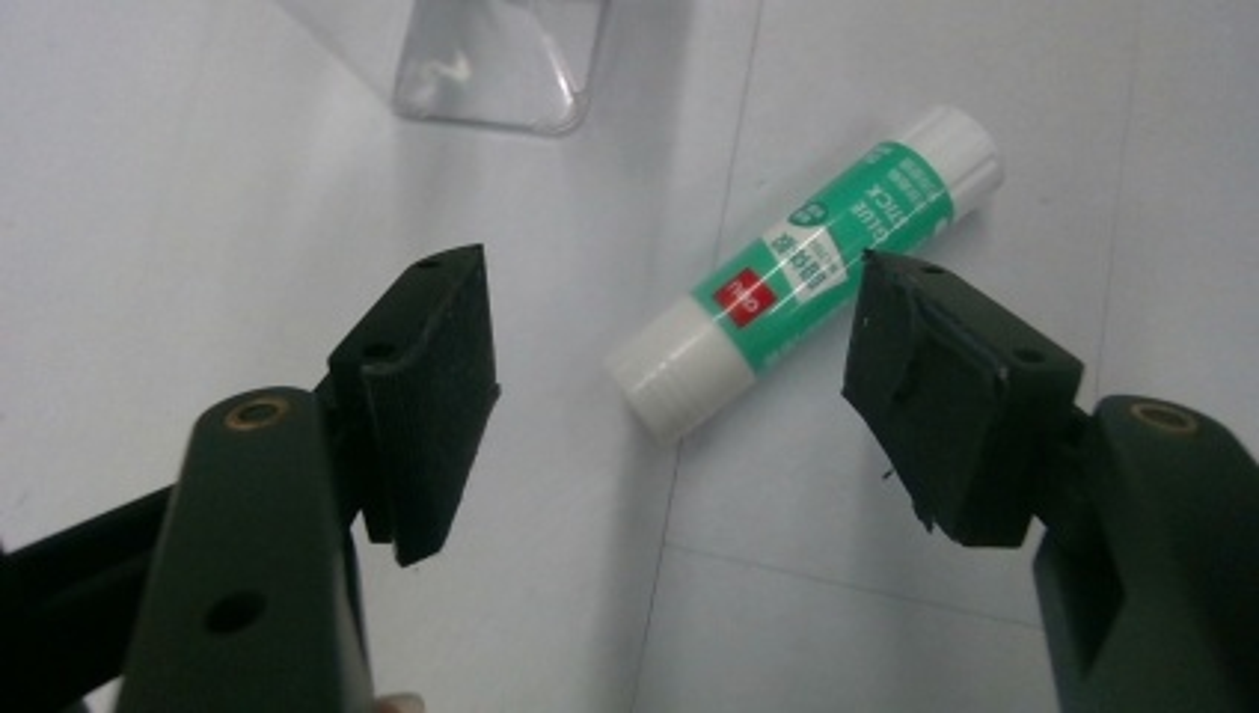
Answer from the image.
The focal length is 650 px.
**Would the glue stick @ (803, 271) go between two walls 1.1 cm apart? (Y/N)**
N

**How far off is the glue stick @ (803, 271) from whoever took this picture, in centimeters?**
13.8

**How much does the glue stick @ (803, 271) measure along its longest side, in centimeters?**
9.5

